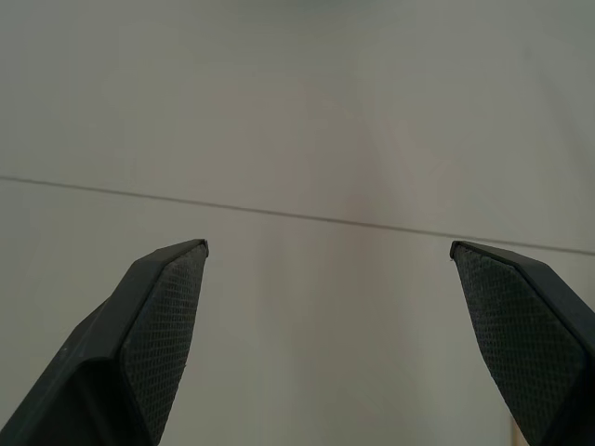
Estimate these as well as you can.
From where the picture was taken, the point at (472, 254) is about 9 centimeters away.
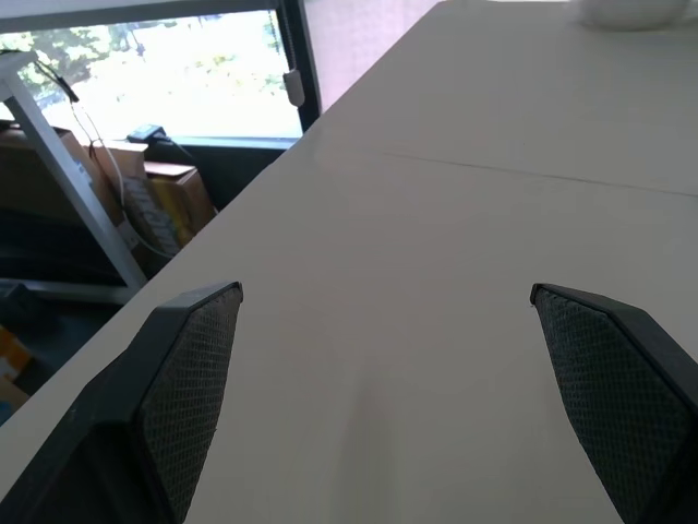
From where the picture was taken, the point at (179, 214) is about 114 centimeters away.
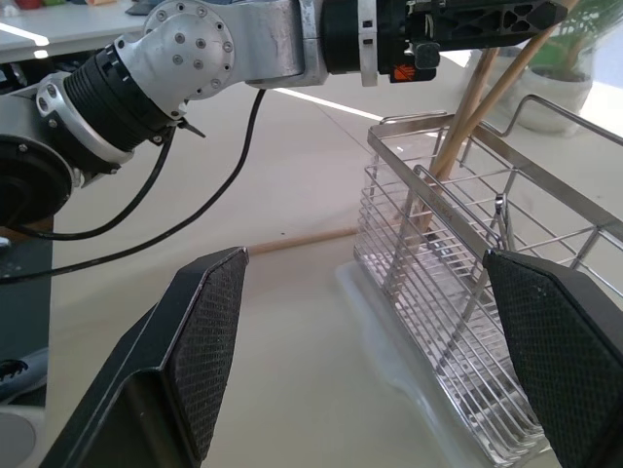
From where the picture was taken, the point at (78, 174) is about 25 centimeters away.
